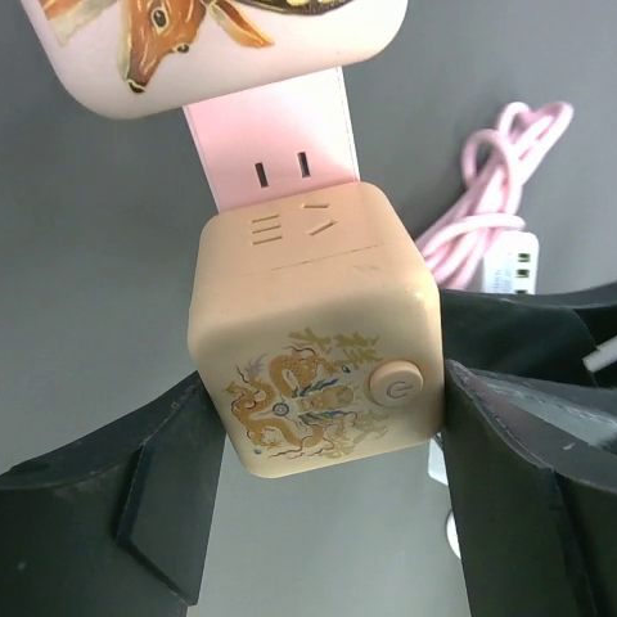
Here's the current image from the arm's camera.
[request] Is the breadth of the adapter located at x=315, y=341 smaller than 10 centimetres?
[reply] Yes
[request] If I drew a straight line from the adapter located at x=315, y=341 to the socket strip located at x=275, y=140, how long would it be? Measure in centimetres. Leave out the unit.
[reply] 6.3
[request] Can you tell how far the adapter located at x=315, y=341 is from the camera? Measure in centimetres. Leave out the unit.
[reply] 11.2
